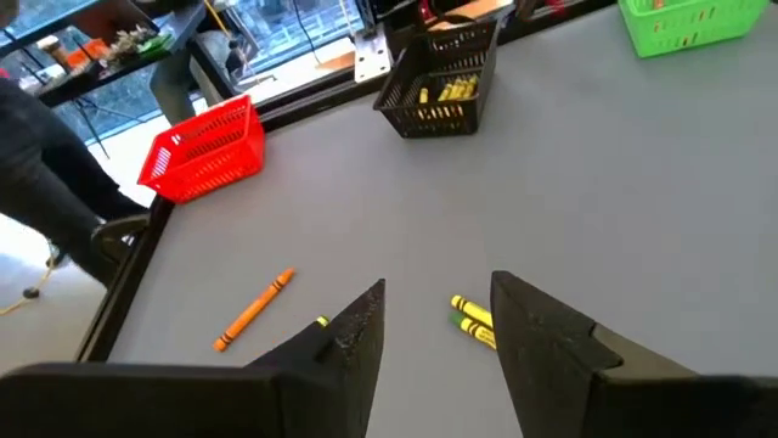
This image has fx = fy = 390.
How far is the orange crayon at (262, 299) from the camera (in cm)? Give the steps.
True span ~ 9.0 cm
Edge pixels: (216, 350), (291, 269)
Span in the image = sqrt((291 - 216)**2 + (350 - 269)**2) = 110 px
Distance = focal length * true span / span in the image = 390 * 9.0 / 110 = 31.9 cm
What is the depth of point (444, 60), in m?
0.500
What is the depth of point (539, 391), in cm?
7.4
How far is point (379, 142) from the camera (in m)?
0.457
